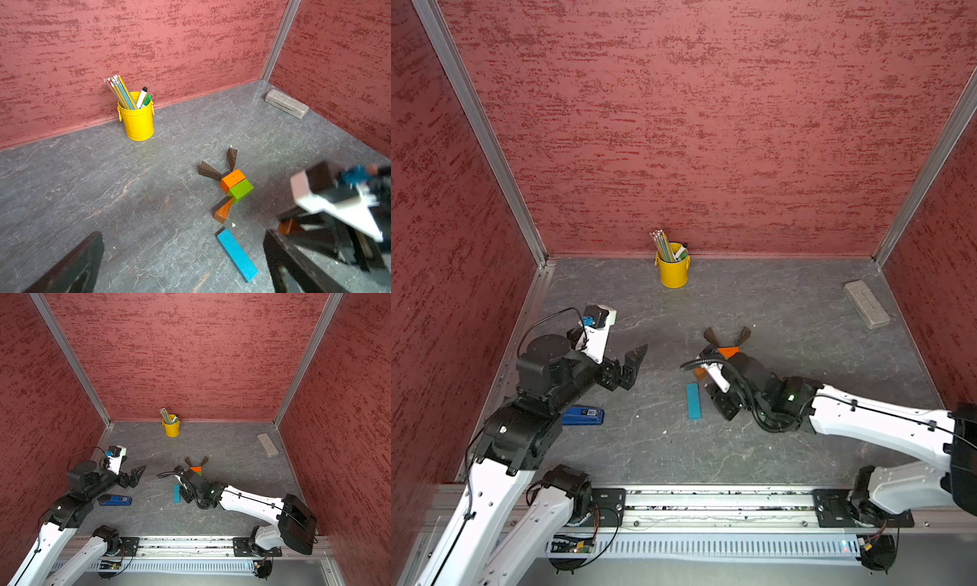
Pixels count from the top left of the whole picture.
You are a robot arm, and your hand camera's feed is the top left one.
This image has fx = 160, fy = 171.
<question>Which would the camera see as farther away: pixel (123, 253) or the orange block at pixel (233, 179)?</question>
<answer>The orange block at pixel (233, 179) is the farther one.</answer>
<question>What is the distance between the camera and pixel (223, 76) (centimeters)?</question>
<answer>Roughly 76.9 centimeters.</answer>
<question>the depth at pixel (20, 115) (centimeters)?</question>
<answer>It's roughly 44.3 centimeters from the lens.</answer>
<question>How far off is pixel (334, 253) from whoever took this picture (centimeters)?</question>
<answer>Approximately 23.0 centimeters.</answer>
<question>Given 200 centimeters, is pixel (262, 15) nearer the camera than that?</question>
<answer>yes</answer>
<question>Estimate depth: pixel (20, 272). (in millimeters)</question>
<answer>Approximately 287 millimeters.</answer>
